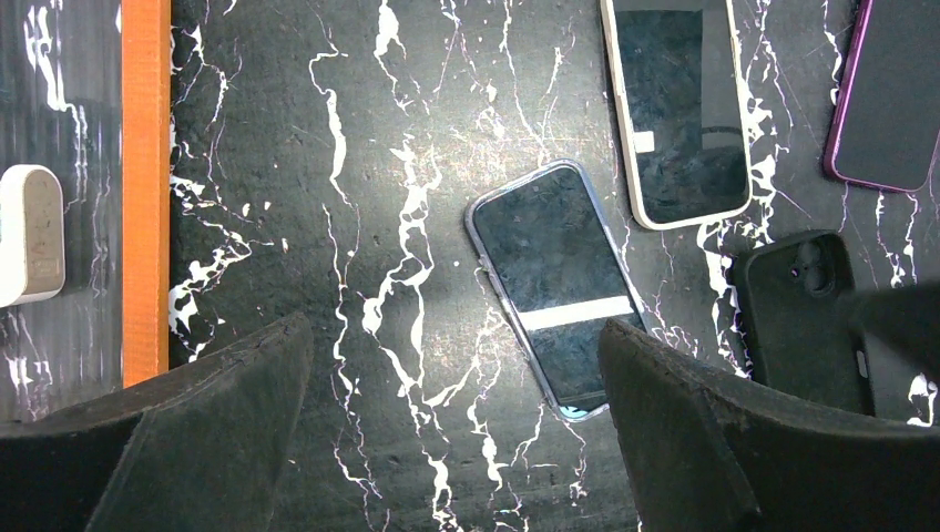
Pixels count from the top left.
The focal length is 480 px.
If an object at the centre and the purple-rimmed phone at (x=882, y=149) were listed from left to right, would the purple-rimmed phone be listed after or before the centre object? After
From the wrist camera's view, which side of the purple-rimmed phone faces away from the gripper: right or left? Right
To centre the case at (x=792, y=276) in the photo, should the case at (x=792, y=276) be slid right or left, as seen from the camera? Left
